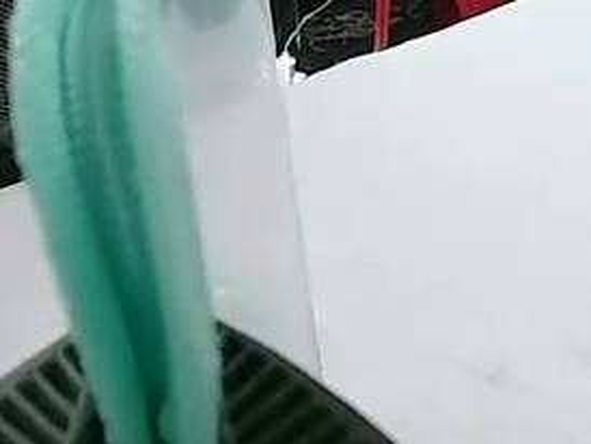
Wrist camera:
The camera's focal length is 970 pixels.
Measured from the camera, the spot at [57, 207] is 0.102 metres away.
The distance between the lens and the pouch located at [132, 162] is 0.102 metres.
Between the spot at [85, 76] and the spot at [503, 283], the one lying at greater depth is the spot at [503, 283].
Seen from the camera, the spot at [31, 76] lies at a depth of 0.102 metres.
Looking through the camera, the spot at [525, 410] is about 0.329 metres away.
